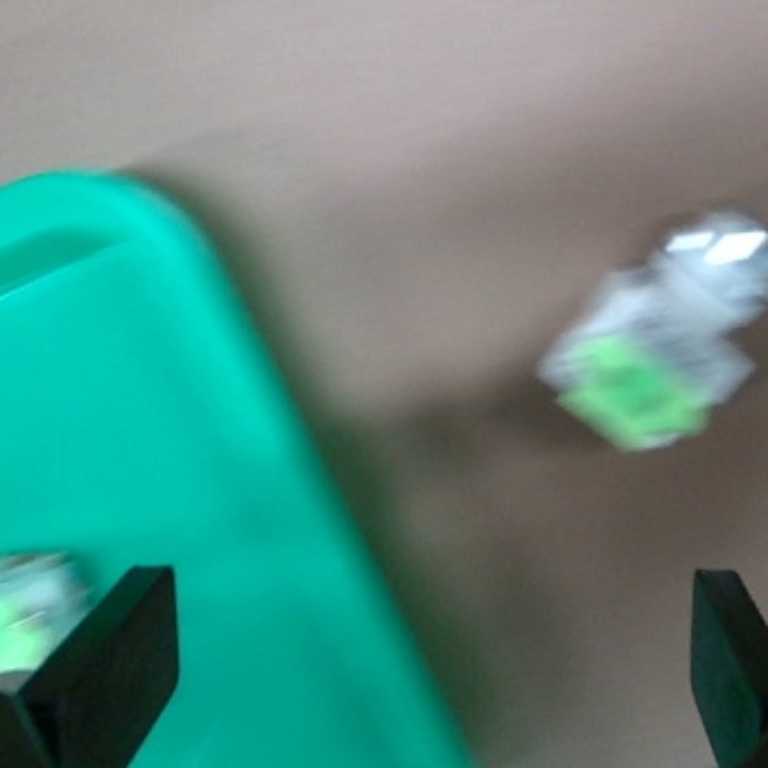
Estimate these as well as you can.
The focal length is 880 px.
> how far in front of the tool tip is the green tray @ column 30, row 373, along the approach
0.099 metres.
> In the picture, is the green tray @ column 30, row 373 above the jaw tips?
Yes.
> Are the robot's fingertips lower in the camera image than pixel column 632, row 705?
No.
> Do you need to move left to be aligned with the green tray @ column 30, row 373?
Yes.
